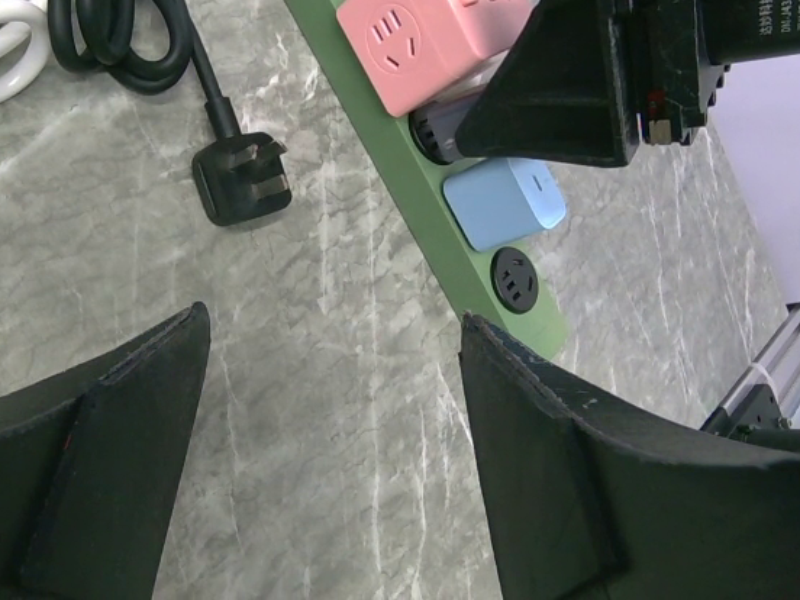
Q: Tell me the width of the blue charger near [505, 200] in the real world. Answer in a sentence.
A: In reality, the blue charger near [505, 200] is 0.05 m wide.
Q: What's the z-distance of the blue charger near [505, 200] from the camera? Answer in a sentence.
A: The z-distance from the camera to the blue charger near [505, 200] is 0.26 m.
